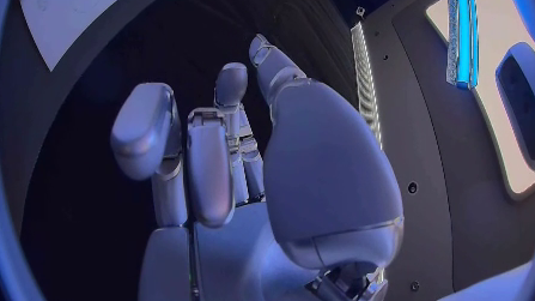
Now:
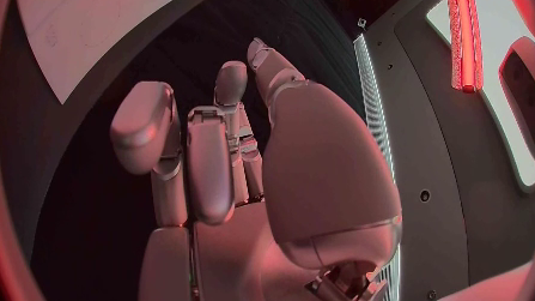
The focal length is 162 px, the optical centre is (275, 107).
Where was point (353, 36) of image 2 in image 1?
[351, 24]
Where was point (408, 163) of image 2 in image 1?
[398, 154]
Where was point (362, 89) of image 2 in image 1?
[356, 76]
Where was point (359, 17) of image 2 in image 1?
[358, 5]
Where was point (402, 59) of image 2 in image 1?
[399, 51]
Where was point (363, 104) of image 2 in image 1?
[356, 93]
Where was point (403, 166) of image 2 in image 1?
[393, 156]
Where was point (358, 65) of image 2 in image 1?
[354, 52]
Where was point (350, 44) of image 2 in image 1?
[347, 31]
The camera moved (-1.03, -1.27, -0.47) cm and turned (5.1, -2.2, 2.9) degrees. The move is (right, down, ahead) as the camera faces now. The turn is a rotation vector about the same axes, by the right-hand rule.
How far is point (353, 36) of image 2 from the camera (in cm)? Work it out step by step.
Same point in image 1: (351, 24)
Lens distortion: too large to triangulate
Depth by eye ~ 272.2 cm
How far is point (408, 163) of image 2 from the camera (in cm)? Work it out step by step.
Same point in image 1: (398, 154)
Lens distortion: too large to triangulate
Depth by eye ~ 114.9 cm
